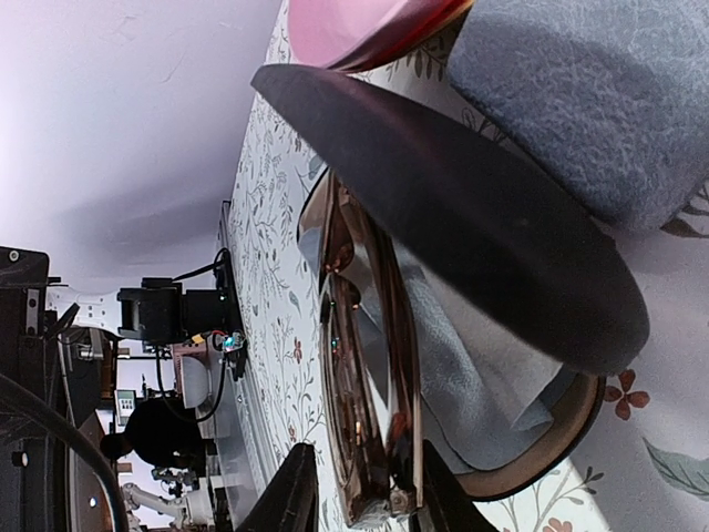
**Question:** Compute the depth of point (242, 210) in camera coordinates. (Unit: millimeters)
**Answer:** 479 millimeters

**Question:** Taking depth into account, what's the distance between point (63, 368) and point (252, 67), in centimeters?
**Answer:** 85.2 centimeters

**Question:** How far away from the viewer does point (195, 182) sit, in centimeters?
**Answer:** 61.0 centimeters

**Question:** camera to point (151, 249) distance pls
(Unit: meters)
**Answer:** 0.686 meters

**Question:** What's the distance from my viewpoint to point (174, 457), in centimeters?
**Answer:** 234.8 centimeters

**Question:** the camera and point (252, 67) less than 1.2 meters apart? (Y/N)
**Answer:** Y

